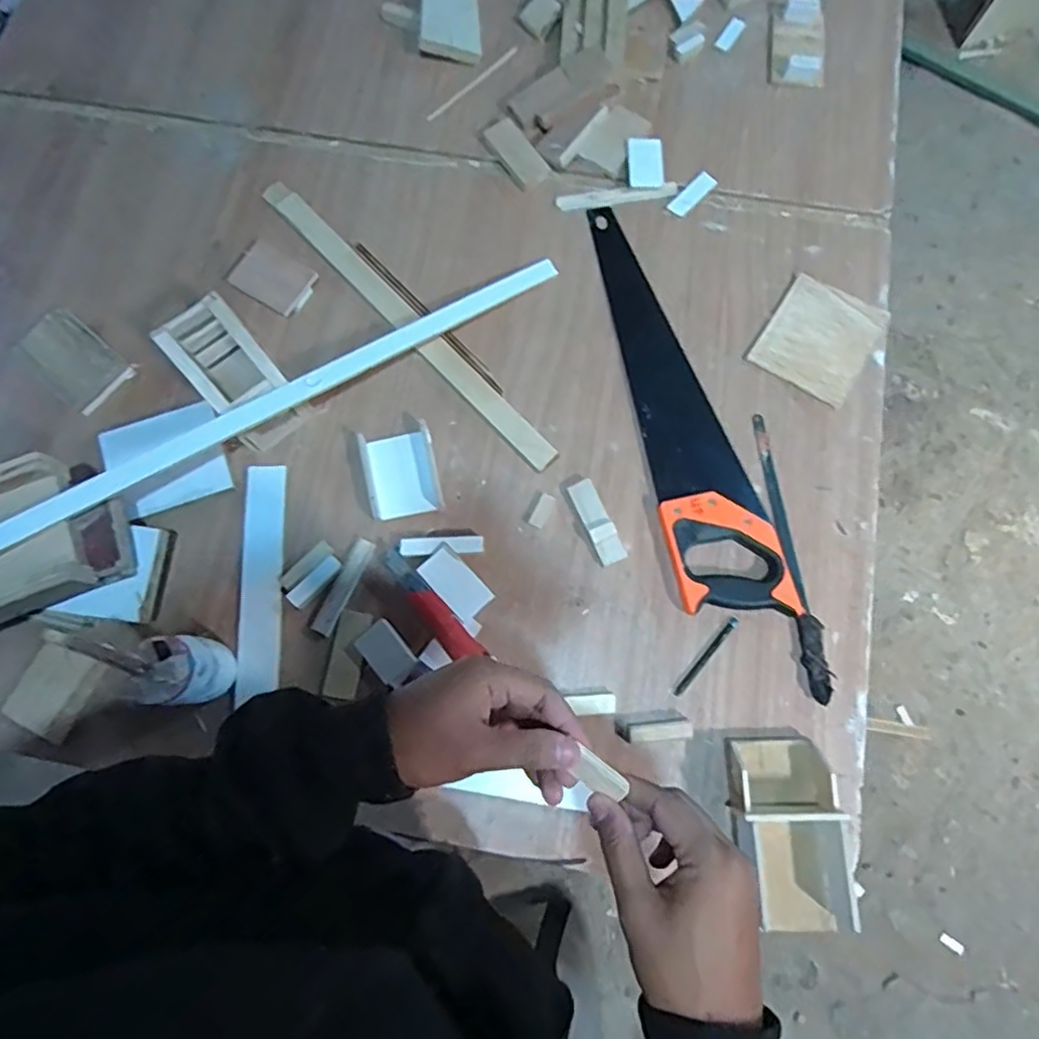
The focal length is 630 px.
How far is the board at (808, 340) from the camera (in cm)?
74.0
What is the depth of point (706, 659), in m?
0.656
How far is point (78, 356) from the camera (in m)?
0.727
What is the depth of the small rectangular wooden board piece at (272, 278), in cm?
76.1
